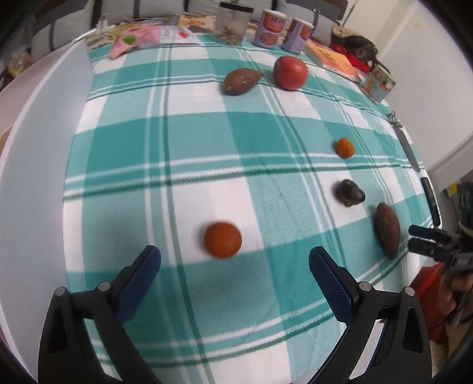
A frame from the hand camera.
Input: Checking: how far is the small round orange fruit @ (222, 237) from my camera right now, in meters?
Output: approximately 0.140m
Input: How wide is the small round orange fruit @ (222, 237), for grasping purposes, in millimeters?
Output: approximately 31mm
